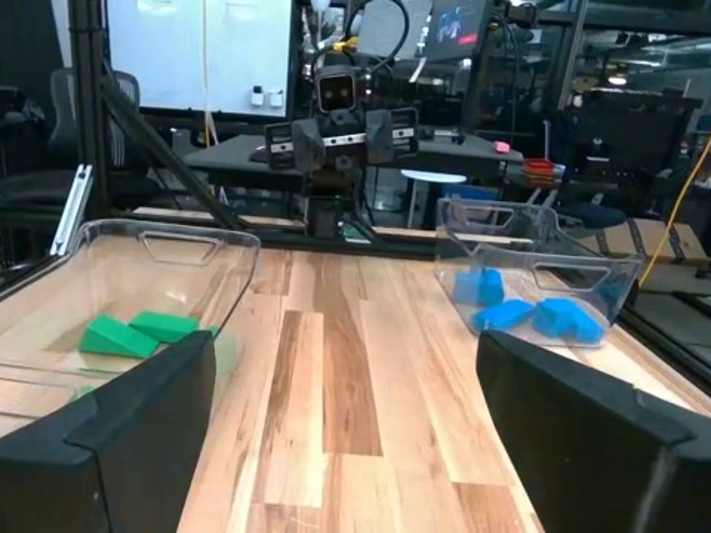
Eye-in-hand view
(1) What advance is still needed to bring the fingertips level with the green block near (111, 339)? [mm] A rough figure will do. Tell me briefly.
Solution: 284 mm.
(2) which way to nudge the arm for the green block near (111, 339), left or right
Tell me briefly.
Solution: Left.
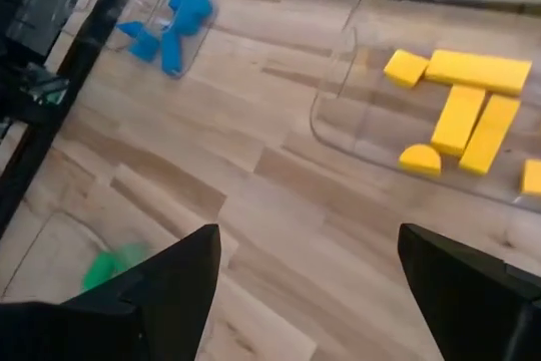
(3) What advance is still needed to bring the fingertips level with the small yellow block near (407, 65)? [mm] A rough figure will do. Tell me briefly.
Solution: 280 mm.
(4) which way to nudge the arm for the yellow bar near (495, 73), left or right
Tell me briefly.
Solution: Right.
